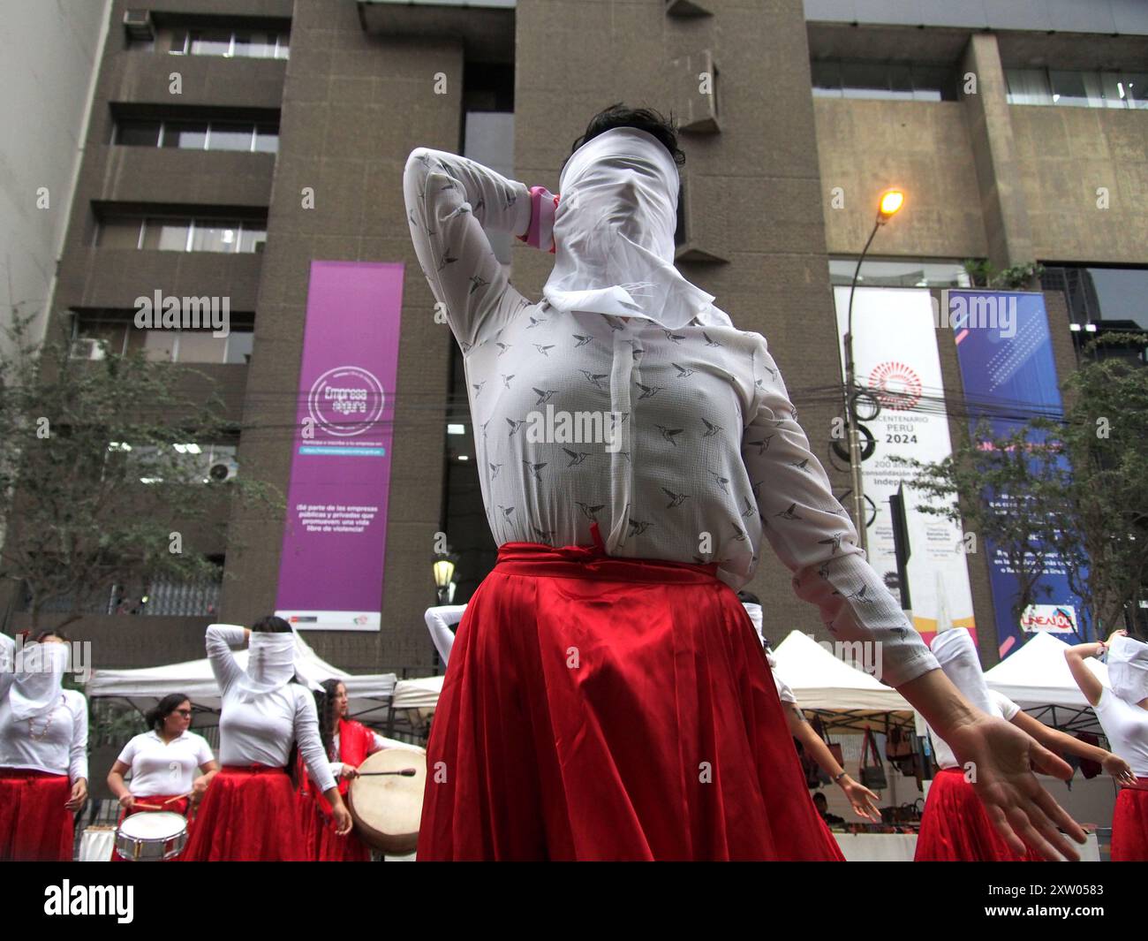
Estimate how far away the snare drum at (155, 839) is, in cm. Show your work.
Opposite edges: (115, 836), (187, 836)
Actual size ≈ 39.4 cm
Size in the image = 187 - 115 = 72 px
Focal length ≈ 860 px
Distance = focal length · actual size / size in the image = 860 · 39.4 / 72 = 470.6 cm
